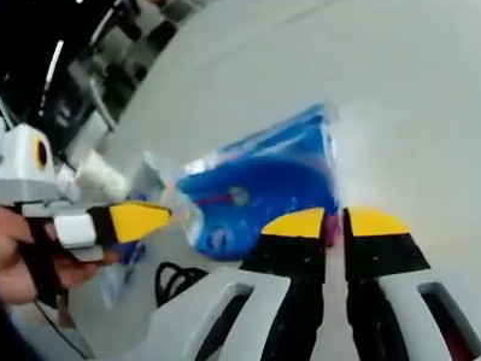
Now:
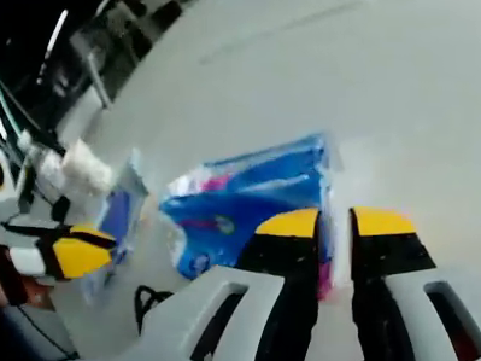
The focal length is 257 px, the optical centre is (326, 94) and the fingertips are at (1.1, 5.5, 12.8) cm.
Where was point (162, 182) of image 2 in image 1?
[178, 168]
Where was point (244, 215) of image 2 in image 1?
[257, 182]
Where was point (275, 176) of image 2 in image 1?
[285, 139]
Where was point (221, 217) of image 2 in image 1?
[235, 188]
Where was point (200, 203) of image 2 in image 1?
[215, 177]
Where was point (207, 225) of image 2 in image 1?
[223, 198]
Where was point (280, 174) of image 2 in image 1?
[289, 137]
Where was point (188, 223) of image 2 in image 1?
[205, 201]
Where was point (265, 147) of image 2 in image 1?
[271, 125]
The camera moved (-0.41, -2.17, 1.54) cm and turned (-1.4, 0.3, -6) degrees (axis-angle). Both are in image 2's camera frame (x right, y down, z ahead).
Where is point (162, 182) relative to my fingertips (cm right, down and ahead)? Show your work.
In image 1: (178, 168)
Lens distortion: too large to triangulate
Depth by eye ≈ 22.7 cm
Right of the camera ≈ -17.9 cm
Down from the camera ≈ 9.6 cm
From the fingertips = (right, down, depth) - fingertips = (-17.9, 9.6, 22.7) - (1.1, 5.5, 12.8) = (-19.0, 4.1, 9.9) cm
Would closing now pinch that exact spot? no
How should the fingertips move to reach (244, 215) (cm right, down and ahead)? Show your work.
In image 1: (257, 182)
Lens distortion: too large to triangulate
Depth by eye ≈ 13.9 cm
Right of the camera ≈ -5.0 cm
Down from the camera ≈ 7.4 cm
From the fingertips = (right, down, depth) - fingertips = (-5.0, 7.4, 13.9) - (1.1, 5.5, 12.8) = (-6.1, 1.9, 1.1) cm
Would closing now pinch that exact spot? no
